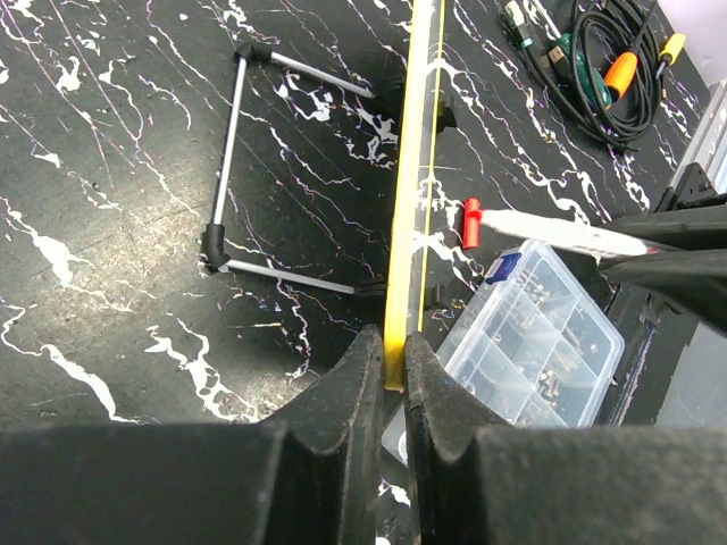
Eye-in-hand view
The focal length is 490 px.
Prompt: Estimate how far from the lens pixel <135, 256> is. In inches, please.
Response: Approx. 11.2 in

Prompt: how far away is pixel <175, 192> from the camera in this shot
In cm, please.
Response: Approx. 30.0 cm

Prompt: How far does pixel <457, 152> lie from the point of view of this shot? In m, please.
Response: Approx. 0.410 m

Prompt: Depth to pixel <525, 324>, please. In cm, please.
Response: Approx. 36.9 cm

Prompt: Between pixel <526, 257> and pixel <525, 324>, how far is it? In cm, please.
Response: Approx. 5.2 cm

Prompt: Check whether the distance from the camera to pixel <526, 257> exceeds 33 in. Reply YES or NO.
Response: NO

